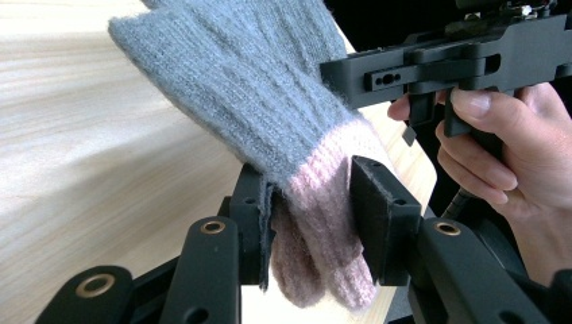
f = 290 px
lens-to-spot at (54,112) distance (m) ... 0.171
the spot at (292,267) to the glove at (250,81) straight line (m) ... 0.061
real distance the spot at (11,182) to the pink cuff at (317,196) (m) ... 0.159
